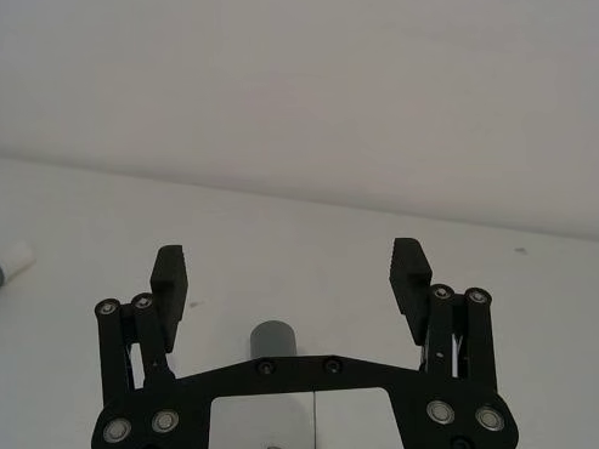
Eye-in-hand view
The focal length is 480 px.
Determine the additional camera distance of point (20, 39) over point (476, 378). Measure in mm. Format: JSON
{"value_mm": 276}

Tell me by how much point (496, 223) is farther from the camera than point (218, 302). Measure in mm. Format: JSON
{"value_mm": 113}

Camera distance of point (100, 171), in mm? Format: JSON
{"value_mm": 473}

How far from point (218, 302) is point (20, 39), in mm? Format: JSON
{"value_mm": 302}

